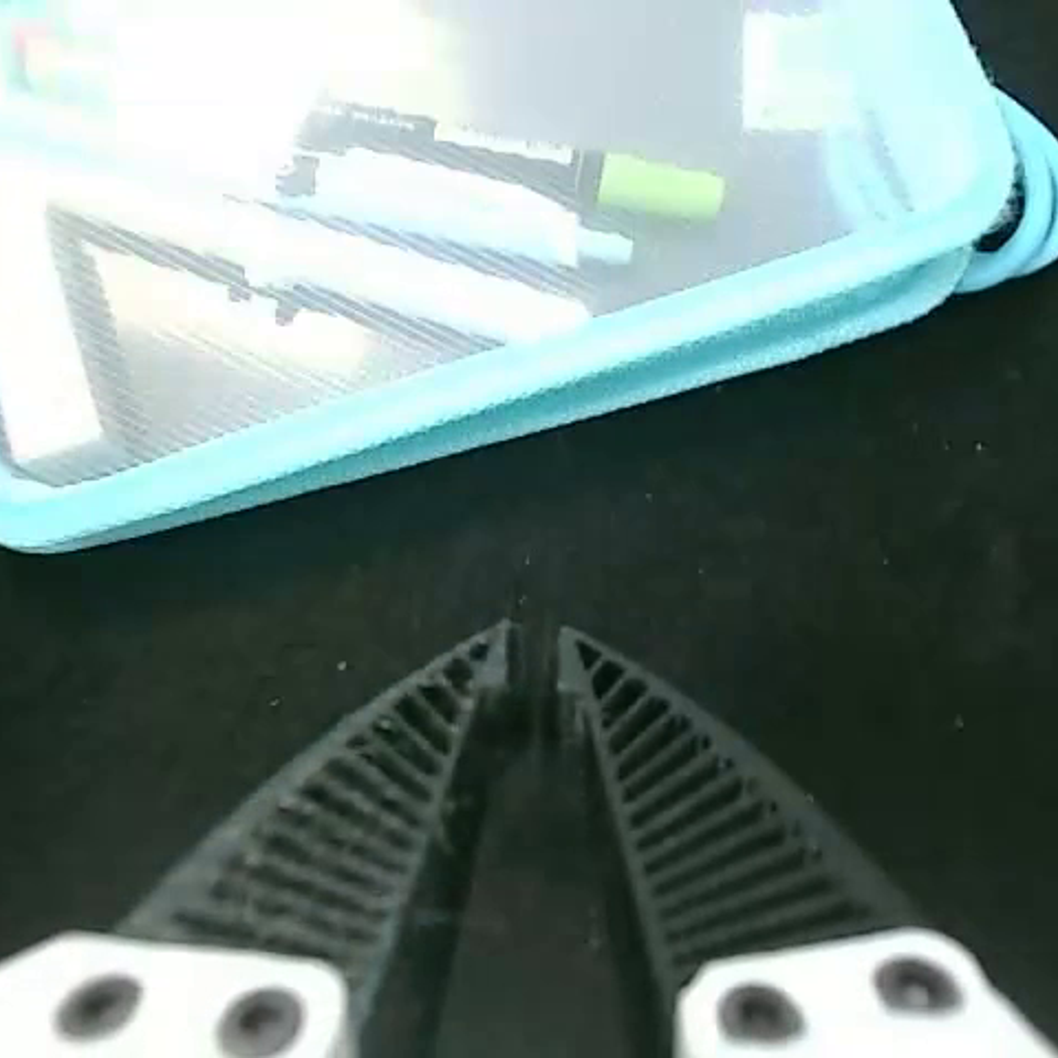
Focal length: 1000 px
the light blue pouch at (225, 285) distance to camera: 21.3cm
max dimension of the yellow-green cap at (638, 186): 2.6cm
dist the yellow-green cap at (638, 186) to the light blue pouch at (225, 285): 9.0cm
